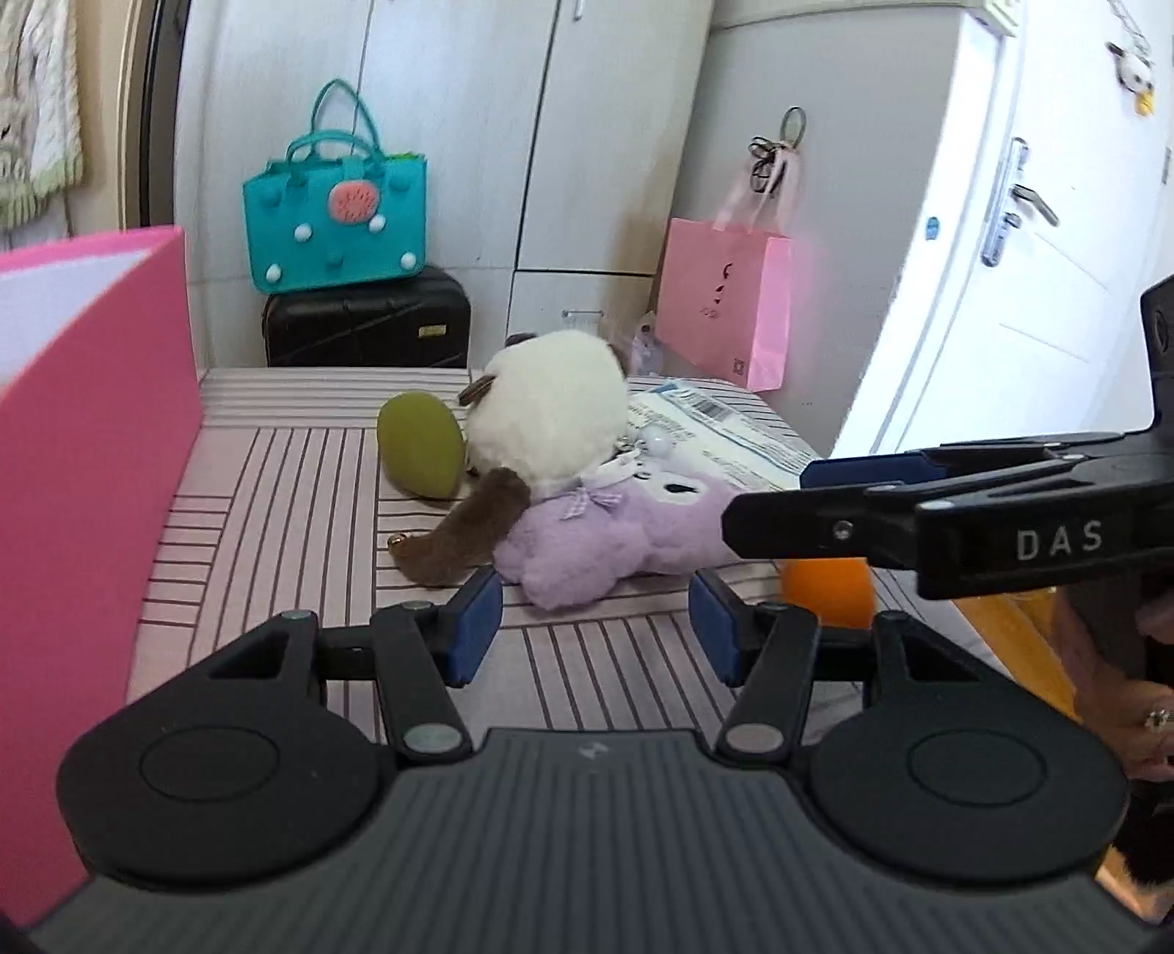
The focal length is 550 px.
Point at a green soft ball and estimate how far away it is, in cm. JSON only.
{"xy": [422, 442], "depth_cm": 23.5}
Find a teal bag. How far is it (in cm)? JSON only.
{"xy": [323, 223], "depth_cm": 72.6}
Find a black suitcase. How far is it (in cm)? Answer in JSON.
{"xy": [405, 323], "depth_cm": 84.0}
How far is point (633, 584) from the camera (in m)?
0.226
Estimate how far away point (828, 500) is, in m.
0.137
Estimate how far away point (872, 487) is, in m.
0.130
